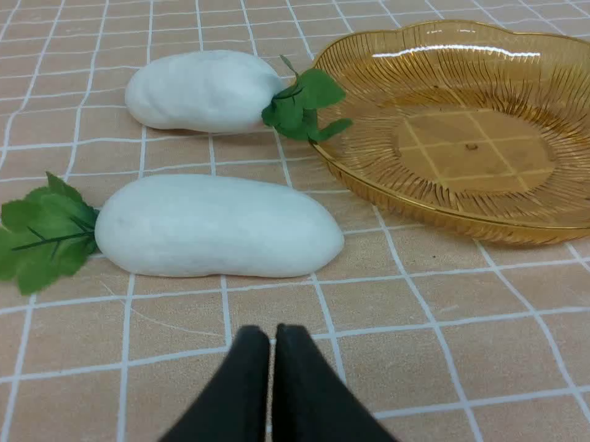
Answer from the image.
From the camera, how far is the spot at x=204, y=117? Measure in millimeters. 362 millimeters
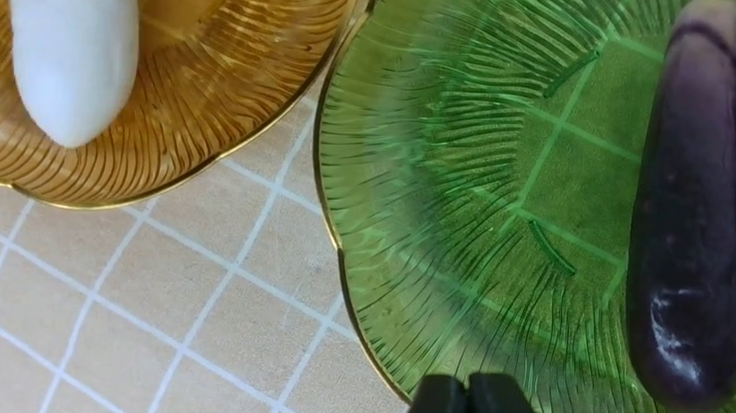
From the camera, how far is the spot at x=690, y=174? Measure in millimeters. 272 millimeters
